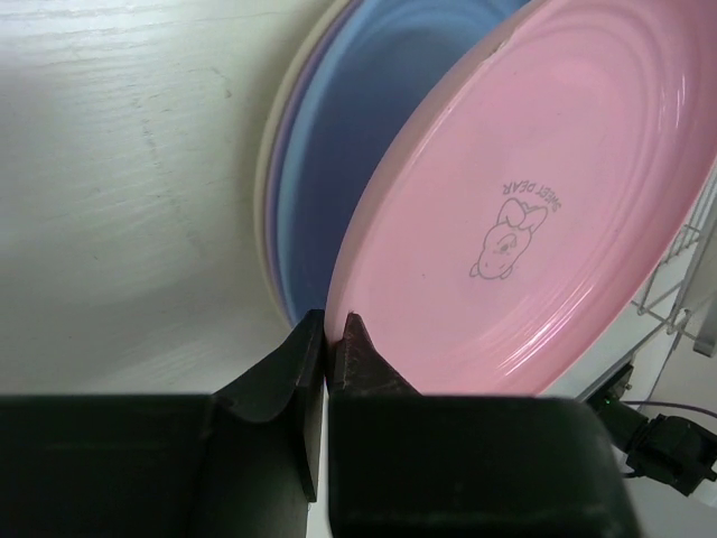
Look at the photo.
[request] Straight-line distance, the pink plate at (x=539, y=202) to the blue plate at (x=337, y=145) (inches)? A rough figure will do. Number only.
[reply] 3
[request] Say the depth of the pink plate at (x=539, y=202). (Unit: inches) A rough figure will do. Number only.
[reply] 7
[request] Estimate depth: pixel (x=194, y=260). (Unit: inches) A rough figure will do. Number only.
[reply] 7
